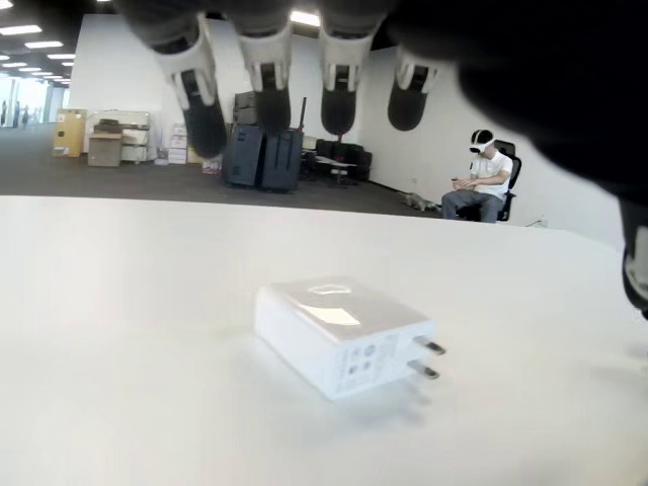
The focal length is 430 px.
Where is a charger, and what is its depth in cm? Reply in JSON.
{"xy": [339, 337], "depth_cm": 16.0}
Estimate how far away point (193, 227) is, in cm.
38.0
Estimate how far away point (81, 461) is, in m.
0.097
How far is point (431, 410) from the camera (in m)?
0.165
